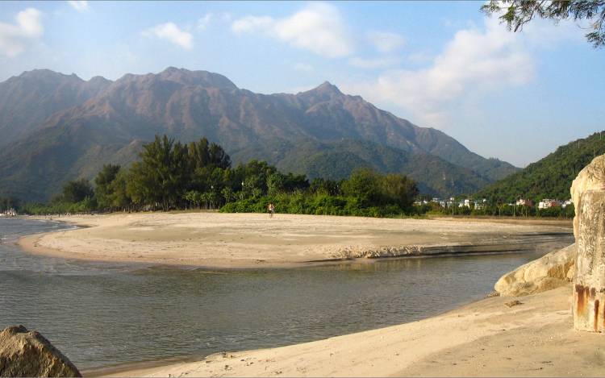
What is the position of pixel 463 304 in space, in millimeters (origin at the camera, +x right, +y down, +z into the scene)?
(4504, 3229, 13039)

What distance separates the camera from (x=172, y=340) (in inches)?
386

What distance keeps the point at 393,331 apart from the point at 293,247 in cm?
1617

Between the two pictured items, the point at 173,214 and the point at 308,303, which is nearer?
the point at 308,303

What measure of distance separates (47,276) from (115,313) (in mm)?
7600

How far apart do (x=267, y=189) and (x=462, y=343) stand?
214 ft

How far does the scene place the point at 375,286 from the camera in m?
15.8

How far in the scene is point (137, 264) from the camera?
20750 mm

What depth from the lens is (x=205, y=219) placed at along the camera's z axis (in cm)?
4162

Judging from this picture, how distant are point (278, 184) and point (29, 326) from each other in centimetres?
5747

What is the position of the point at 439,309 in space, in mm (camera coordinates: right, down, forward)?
(3680, 3235, 12539)

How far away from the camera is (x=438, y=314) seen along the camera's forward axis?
38.2 ft

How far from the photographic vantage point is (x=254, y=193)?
66.8 m

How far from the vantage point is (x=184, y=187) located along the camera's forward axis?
75750mm

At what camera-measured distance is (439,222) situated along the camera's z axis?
39.9m

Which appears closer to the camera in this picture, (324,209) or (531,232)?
(531,232)

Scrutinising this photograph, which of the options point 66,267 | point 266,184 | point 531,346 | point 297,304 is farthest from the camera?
point 266,184

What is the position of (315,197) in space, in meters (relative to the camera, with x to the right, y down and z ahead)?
(1.48, 0.90, 51.97)

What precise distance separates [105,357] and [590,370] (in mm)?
7980

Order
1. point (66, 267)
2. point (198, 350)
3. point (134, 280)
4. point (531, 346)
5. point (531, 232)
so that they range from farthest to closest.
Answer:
point (531, 232), point (66, 267), point (134, 280), point (198, 350), point (531, 346)

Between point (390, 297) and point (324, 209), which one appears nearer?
point (390, 297)

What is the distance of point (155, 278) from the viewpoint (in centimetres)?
1734

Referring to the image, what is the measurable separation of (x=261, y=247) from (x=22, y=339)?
17.5 metres
